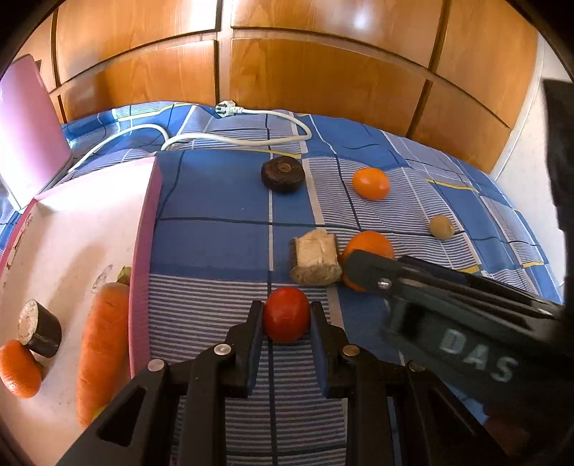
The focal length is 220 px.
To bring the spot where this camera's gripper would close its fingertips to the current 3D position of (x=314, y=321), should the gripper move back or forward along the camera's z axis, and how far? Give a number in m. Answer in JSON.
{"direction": "back", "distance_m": 0.029}

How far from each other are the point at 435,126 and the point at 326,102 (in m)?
0.26

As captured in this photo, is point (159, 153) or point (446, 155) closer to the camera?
point (159, 153)

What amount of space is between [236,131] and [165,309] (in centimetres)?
22.3

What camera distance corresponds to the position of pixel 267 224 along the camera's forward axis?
0.17m

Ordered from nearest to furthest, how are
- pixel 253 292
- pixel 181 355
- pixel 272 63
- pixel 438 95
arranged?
pixel 181 355 < pixel 253 292 < pixel 272 63 < pixel 438 95

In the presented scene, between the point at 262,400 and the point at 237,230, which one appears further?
the point at 237,230

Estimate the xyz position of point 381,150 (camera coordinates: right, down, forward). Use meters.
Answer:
(0.132, -0.136, 0.260)

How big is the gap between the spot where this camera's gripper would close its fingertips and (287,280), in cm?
1.8

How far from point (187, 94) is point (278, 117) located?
17.4cm

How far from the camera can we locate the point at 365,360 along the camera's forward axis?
70mm

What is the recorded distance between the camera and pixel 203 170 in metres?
0.20

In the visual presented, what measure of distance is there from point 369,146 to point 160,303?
12.00 inches

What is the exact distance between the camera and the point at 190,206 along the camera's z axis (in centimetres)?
17.0

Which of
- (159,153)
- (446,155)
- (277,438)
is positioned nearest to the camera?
(277,438)

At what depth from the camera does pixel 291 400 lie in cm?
9.4

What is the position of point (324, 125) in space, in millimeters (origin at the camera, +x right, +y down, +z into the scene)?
(61, -193, 301)

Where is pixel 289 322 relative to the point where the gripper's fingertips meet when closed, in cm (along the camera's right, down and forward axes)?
(0.2, 0.1, -2.6)

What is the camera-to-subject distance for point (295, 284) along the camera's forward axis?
14.0 centimetres

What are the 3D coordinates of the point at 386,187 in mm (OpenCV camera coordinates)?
(100, -61, 195)

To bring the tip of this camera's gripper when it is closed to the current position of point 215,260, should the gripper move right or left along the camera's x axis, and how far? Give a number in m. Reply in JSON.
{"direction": "left", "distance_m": 0.047}

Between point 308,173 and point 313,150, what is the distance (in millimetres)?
45

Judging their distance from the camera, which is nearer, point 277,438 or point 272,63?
point 277,438

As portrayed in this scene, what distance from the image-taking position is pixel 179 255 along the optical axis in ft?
0.46

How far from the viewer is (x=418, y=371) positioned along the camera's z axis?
0.06 m

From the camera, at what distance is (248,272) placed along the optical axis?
5.54 inches

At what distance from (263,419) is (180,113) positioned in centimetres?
38.6
